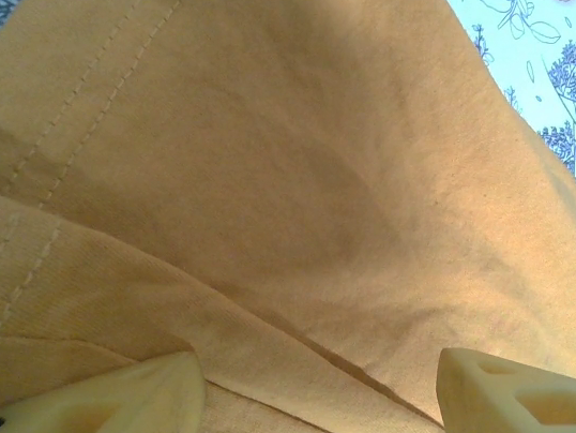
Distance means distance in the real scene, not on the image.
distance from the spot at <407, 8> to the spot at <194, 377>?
4.5 in

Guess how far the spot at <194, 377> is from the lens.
3.6 in

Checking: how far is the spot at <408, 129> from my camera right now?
4.8 in

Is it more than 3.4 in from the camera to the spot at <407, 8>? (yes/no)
yes

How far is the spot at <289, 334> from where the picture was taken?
4.1 in

